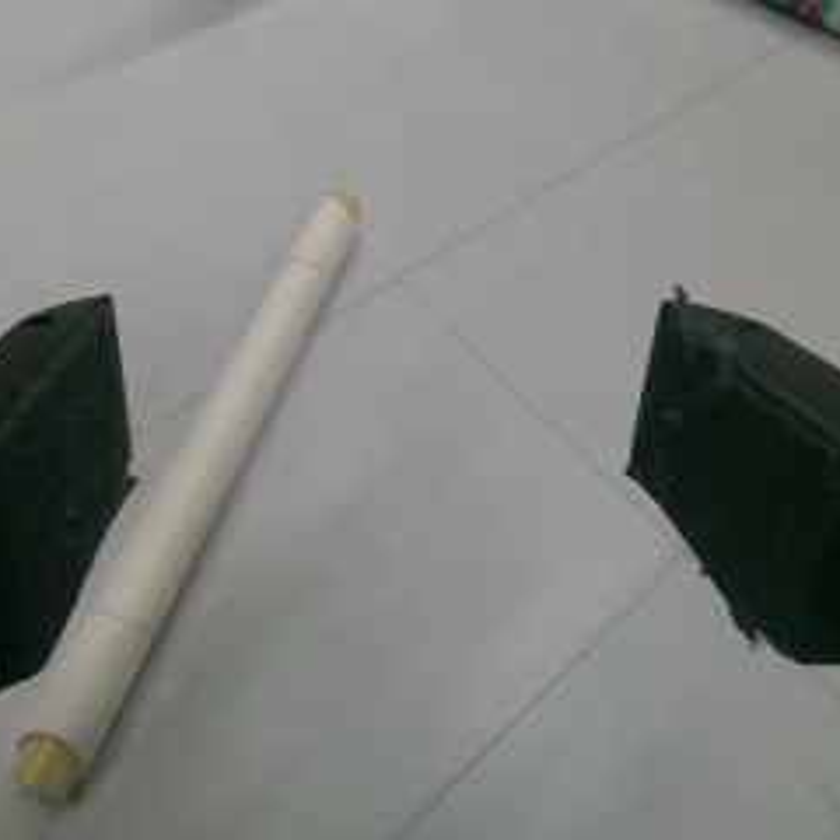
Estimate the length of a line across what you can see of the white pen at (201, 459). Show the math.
Real span ~ 14.3 cm
Edges: (32, 792), (339, 190)
Span in pixels = sqrt((339 - 32)**2 + (792 - 190)**2) = 676 px
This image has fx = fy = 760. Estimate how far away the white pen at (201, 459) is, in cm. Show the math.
Distance = focal length * real span / span in pixels = 760 * 14.3 / 676 = 16.1 cm
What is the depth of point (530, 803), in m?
0.131
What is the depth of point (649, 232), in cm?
20.7
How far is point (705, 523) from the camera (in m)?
0.093
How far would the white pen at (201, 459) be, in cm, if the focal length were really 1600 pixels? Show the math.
Distance = focal length * real span / span in pixels = 1600 * 14.3 / 676 = 33.8 cm
